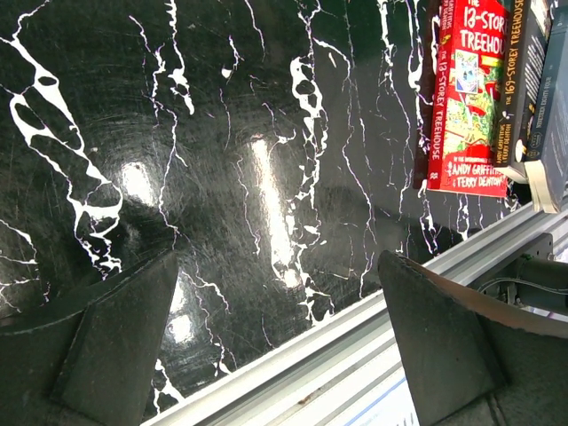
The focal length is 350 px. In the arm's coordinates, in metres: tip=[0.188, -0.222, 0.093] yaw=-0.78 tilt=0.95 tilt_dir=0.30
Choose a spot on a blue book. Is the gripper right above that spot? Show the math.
Blue book: pixel (547, 150)
Spot straight below the gripper: (208, 238)
Error right in the picture ~ 0.368 m
Error up in the picture ~ 0.080 m
Picture right, in the arm's axes = (cos(yaw), sin(yaw)) = (cos(-0.78), sin(-0.78)) = (0.711, -0.703)
Picture up, in the arm's axes = (-sin(yaw), cos(yaw)) = (0.703, 0.711)
Move = error right * picture right + error up * picture up = 0.368 * (0.711, -0.703) + 0.080 * (0.703, 0.711) = (0.318, -0.202) m
Target = tip + move = (0.188, -0.222) + (0.318, -0.202) = (0.506, -0.424) m
Length of the move = sqrt(0.318**2 + (-0.202)**2) = 0.377 m
Lined up (within 0.02 m)? 0.377 >= 0.02, so no
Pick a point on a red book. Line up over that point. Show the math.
Red book: pixel (472, 24)
Spot straight below the gripper: (208, 238)
Error right in the picture ~ 0.258 m
Error up in the picture ~ 0.195 m
Picture right, in the arm's axes = (cos(yaw), sin(yaw)) = (cos(-0.78), sin(-0.78)) = (0.711, -0.703)
Picture up, in the arm's axes = (-sin(yaw), cos(yaw)) = (0.703, 0.711)
Move = error right * picture right + error up * picture up = 0.258 * (0.711, -0.703) + 0.195 * (0.703, 0.711) = (0.321, -0.043) m
Target = tip + move = (0.188, -0.222) + (0.321, -0.043) = (0.509, -0.265) m
Length of the move = sqrt(0.321**2 + (-0.043)**2) = 0.324 m
Lined up before moving (within 0.02 m)? 0.324 >= 0.02, so no
